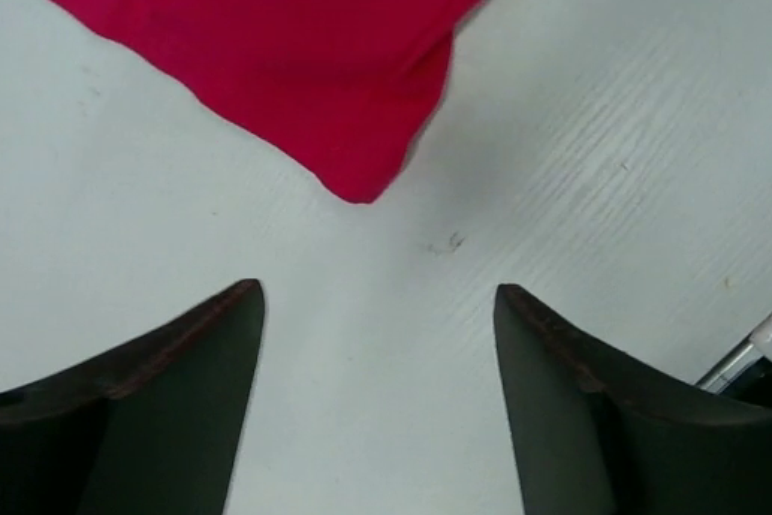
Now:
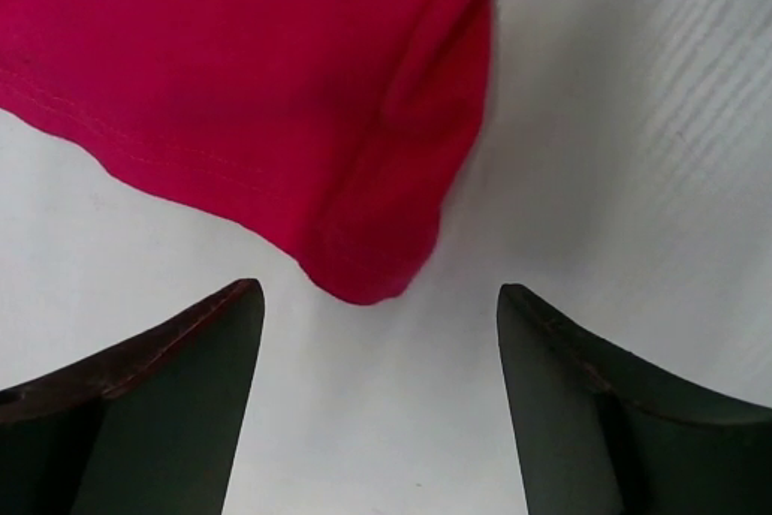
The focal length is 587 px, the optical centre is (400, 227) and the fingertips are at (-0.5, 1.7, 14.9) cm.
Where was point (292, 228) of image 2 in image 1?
[313, 151]
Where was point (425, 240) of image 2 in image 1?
[395, 164]
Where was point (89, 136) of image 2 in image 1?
[196, 77]
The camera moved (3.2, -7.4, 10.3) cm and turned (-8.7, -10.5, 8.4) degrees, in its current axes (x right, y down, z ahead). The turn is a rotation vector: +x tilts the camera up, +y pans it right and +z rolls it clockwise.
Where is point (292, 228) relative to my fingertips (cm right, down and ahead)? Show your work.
In image 1: (313, 151)
Lens distortion: small
Corrected for the turn = (313, 151) rotated by (8.7, 10.5, -8.4) degrees = (403, 65)
Disparity in y = 65 - 228 = -163 px
Pixels from centre = 65 - 227 = -162 px
Depth = (focal length · move down - pixels from centre · move ahead) / disparity = (587 · (-7.4) - (-162) · 10.3) / (-163) = (-4343.8 - (-1668.6)) / (-163) = -2675.2 / (-163) = 16.4 cm
Right of the camera = (x - centre x) · depth / focal length = (292 - 400) · 16.4 / 587 = -3.0 cm
Down from the camera = (y - centre y) · depth / focal length = (228 - 227) · 16.4 / 587 = 0.0 cm
From the fingertips = (right, down, depth) - fingertips = (-3.0, 0.0, 16.4) - (-0.5, 1.7, 14.9) = (-2.5, -1.7, 1.5) cm
Between the fingers? no
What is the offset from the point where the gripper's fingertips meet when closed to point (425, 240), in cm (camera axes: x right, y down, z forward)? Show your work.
In image 1: (395, 164)
Lens distortion: small
Corrected for the turn = (395, 164) rotated by (8.7, 10.5, -8.4) degrees = (488, 64)
Disparity in y = 64 - 240 = -176 px
Pixels from centre = 64 - 227 = -163 px
Depth = (focal length · move down - pixels from centre · move ahead) / disparity = (587 · (-7.4) - (-163) · 10.3) / (-176) = (-4343.8 - (-1678.9)) / (-176) = -2664.9 / (-176) = 15.1 cm
Right of the camera = (x - centre x) · depth / focal length = (425 - 400) · 15.1 / 587 = 0.6 cm
Down from the camera = (y - centre y) · depth / focal length = (240 - 227) · 15.1 / 587 = 0.3 cm
From the fingertips = (right, down, depth) - fingertips = (0.6, 0.3, 15.1) - (-0.5, 1.7, 14.9) = (1.1, -1.4, 0.2) cm
Between the fingers? maybe
